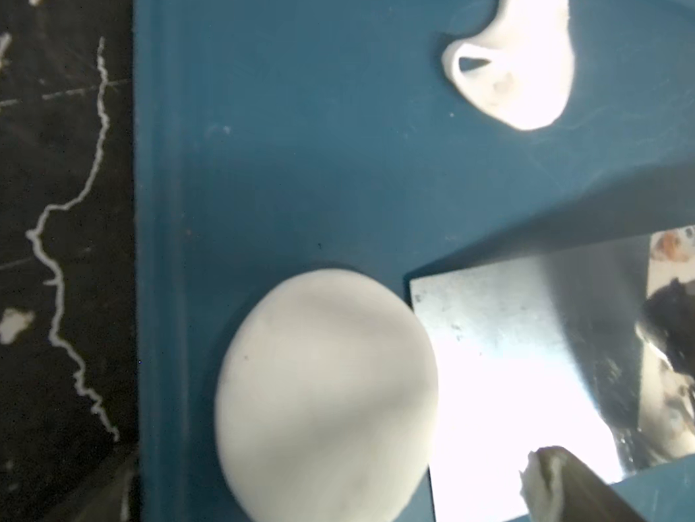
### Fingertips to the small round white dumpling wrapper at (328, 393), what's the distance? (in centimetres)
Estimated at 1.7 centimetres.

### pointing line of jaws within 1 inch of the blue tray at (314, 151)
no

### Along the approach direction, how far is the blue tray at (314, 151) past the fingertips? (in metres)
0.051 metres from the fingertips.

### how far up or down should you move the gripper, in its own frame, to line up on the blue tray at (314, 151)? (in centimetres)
It's 4.9 centimetres up.

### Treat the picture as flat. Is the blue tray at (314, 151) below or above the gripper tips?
The blue tray at (314, 151) appears above the gripper tips in the picture.

